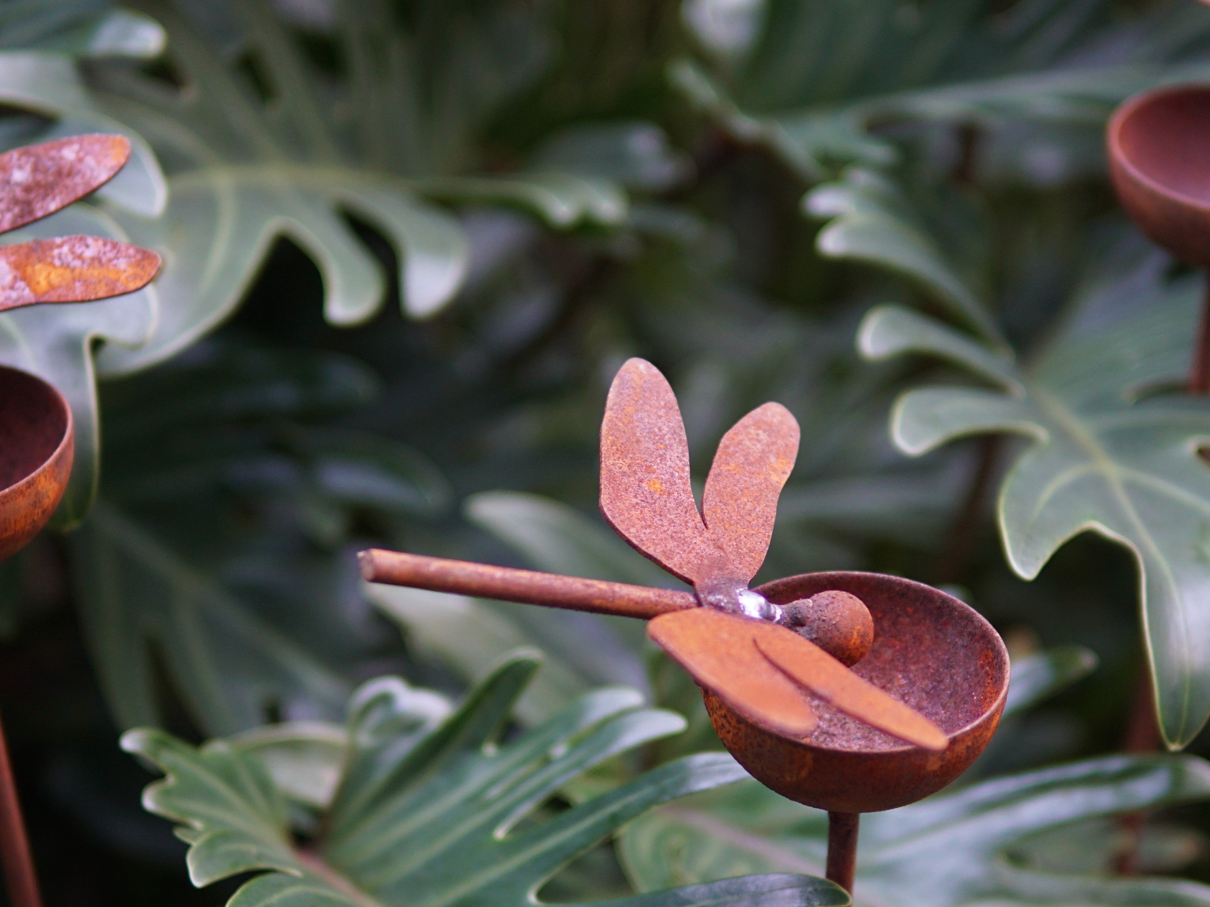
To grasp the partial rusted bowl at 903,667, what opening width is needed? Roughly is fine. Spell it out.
six centimetres

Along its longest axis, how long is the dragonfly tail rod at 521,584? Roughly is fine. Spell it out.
seven centimetres

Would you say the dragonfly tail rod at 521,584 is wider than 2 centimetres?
no

